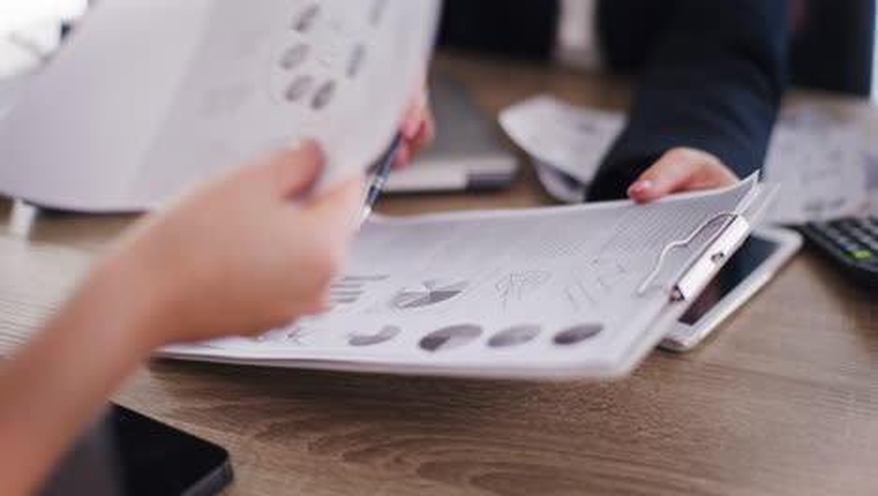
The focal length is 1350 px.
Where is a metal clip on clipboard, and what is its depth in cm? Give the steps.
Pixel: (704, 260)
Edge pixels: (638, 294), (745, 220)
Apparent span = √((745 − 638)² + (294 − 220)²) = 130 px
Physical span ≈ 6.1 cm
Depth = focal length × physical span / apparent span = 1350 × 6.1 / 130 = 63.3 cm
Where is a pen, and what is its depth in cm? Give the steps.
Pixel: (381, 177)
Edge pixels: (361, 224), (400, 134)
Apparent span = √((400 − 361)² + (224 − 134)²) = 98 px
Physical span ≈ 5.1 cm
Depth = focal length × physical span / apparent span = 1350 × 5.1 / 98 = 70.3 cm
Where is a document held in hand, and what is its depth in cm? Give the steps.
Pixel: (513, 290)
Edge pixels: (164, 352), (743, 239)
Apparent span = √((743 − 164)² + (352 − 239)²) = 590 px
Physical span ≈ 28.9 cm
Depth = focal length × physical span / apparent span = 1350 × 28.9 / 590 = 66.1 cm
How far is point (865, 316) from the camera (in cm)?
75.1
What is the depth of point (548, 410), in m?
0.671
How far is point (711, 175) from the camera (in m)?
0.812
